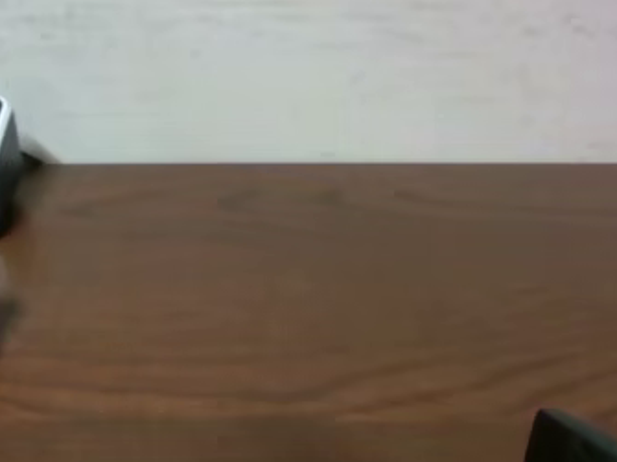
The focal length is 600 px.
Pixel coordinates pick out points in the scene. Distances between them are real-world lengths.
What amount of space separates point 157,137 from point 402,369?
34.3cm

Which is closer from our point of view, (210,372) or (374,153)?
(210,372)

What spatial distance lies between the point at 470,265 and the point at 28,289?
32.3 cm

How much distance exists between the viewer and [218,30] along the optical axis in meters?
0.536

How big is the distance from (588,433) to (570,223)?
0.484m

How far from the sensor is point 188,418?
310 mm

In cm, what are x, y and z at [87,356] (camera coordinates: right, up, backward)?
(-13.4, -7.6, -34.3)

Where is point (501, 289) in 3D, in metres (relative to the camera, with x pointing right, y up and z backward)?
(0.133, -0.042, -0.444)

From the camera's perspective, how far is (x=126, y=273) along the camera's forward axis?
0.423 meters

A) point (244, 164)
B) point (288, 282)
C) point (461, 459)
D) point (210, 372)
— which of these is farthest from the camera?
point (244, 164)

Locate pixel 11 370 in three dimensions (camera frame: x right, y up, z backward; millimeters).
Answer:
(-174, -82, -326)

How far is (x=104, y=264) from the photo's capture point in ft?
1.413

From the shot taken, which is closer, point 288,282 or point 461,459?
point 461,459

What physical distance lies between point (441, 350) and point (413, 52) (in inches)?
12.08

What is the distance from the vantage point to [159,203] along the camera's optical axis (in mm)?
519

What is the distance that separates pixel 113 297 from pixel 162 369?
0.273ft

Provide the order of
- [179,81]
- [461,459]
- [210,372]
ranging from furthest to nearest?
[179,81] > [210,372] > [461,459]

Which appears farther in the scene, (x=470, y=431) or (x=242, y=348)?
(x=242, y=348)

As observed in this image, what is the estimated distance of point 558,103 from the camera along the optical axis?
0.620 m

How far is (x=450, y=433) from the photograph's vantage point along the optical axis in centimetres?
32.1

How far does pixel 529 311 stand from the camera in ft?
1.391

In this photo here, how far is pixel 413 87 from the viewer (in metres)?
0.590

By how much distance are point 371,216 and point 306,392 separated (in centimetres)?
22.2
